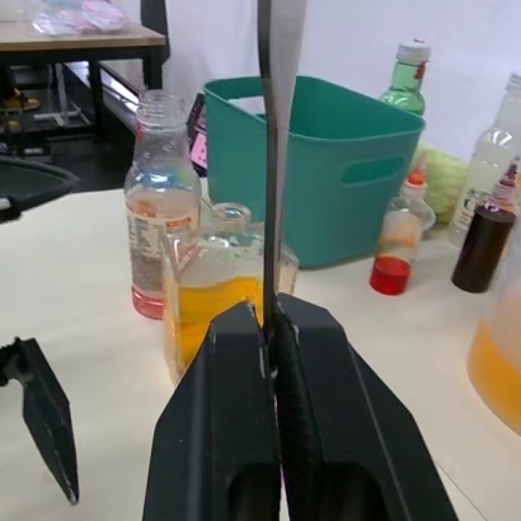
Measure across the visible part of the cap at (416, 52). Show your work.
True size ≈ 3.8 cm
Edge pixels: (398, 52), (430, 52)
Apparent size = 430 - 398 = 32 px
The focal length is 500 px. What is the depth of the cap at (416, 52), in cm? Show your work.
Distance from the camera = focal length · true size / apparent size = 500 · 3.8 / 32 = 59.4 cm
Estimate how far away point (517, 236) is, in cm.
36.5
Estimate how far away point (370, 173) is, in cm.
49.1
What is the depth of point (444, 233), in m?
0.619
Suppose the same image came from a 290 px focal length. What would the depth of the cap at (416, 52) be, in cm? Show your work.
Distance from the camera = focal length · true size / apparent size = 290 · 3.8 / 32 = 34.4 cm
